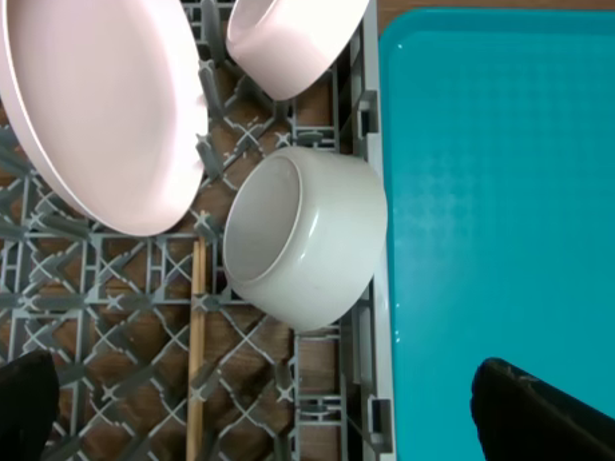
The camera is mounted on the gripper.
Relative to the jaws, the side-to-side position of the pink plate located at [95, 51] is 10 centimetres to the left.
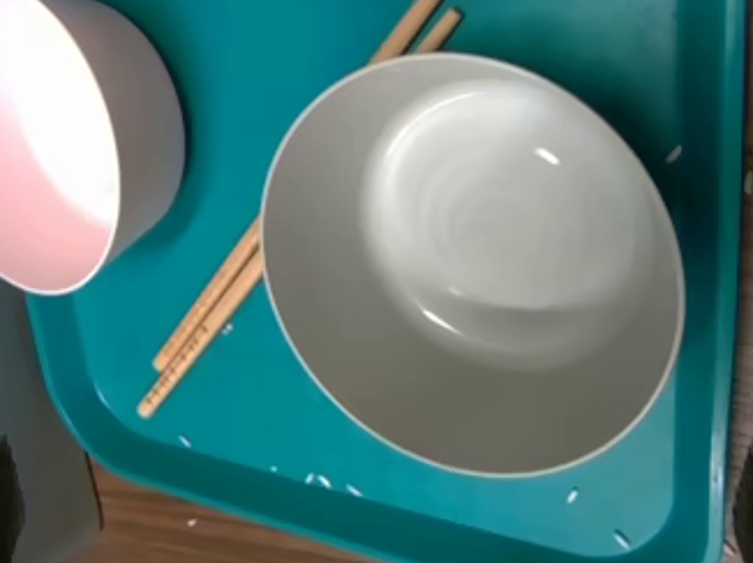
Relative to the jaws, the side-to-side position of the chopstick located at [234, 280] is 6 centimetres to the left.
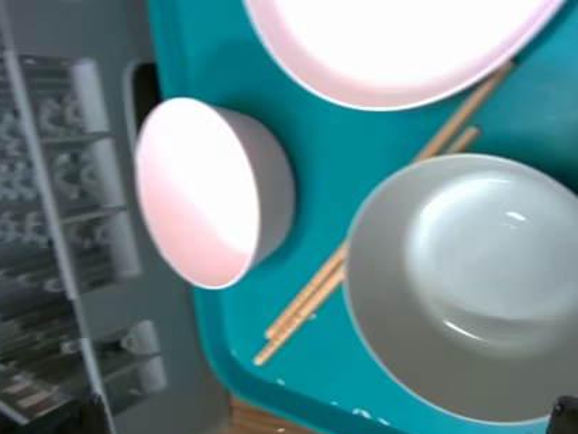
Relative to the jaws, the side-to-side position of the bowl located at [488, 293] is 8 centimetres to the right.
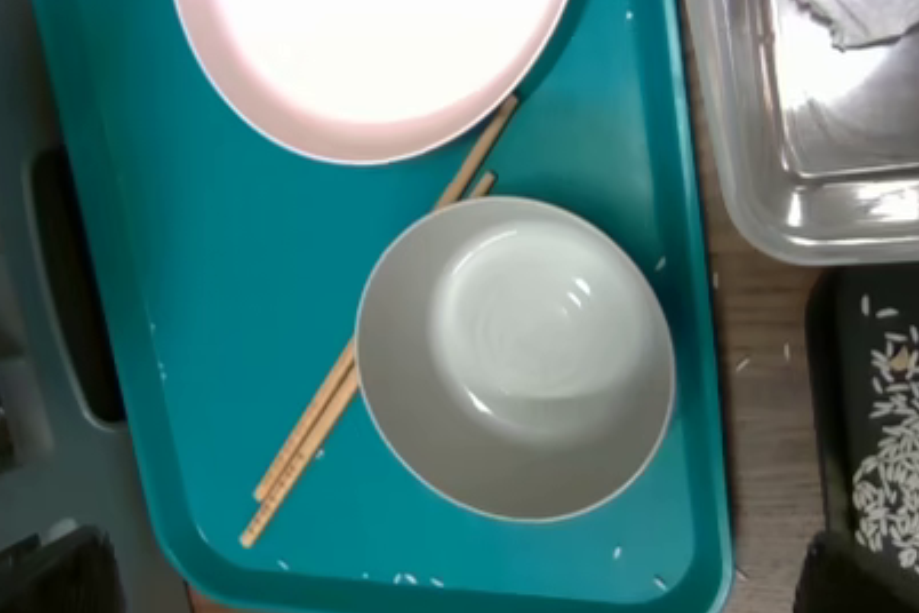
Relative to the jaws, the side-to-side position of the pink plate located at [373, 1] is 4 centimetres to the left.
